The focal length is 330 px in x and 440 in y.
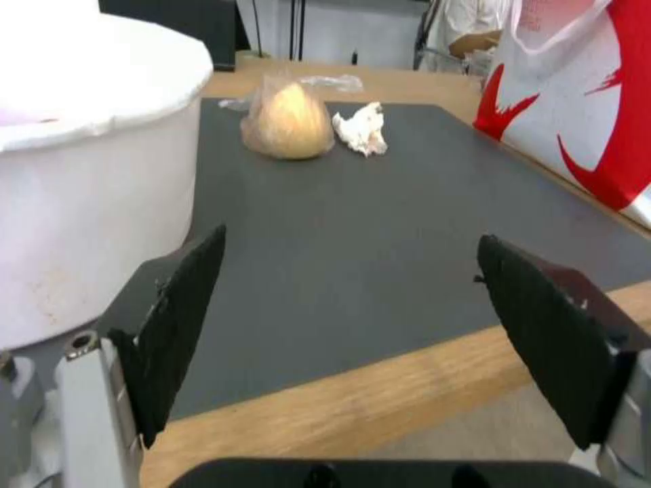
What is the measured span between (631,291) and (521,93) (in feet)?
0.830

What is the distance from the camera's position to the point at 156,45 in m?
0.248

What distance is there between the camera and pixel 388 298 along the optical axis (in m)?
0.225

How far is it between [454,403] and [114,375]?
16.8 cm

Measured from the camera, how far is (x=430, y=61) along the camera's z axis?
2.100m

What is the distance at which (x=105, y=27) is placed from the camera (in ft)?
0.826

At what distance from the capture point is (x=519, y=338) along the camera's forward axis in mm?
102

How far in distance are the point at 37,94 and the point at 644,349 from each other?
0.351 meters

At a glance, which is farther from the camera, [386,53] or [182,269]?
[386,53]

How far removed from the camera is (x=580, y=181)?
0.400 m

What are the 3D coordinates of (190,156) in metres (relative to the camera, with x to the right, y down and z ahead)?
(-0.084, -0.042, 0.208)

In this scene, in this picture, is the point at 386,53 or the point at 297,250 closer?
the point at 297,250

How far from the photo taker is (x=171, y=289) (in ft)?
0.291

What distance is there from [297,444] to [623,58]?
0.416 meters

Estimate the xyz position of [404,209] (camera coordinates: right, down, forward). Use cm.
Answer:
(7.6, -2.6, 31.3)

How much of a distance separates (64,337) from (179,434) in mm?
79

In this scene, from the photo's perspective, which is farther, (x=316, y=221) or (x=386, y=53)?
(x=386, y=53)

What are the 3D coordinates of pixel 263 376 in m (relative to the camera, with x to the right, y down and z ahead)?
(-0.031, 0.051, 0.171)

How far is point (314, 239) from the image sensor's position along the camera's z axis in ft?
0.859

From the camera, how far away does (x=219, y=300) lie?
0.205 metres

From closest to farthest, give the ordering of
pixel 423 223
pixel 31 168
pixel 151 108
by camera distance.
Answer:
pixel 31 168 → pixel 151 108 → pixel 423 223

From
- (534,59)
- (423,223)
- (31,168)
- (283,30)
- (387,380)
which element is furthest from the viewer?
(283,30)

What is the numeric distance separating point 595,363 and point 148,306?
10.8 centimetres
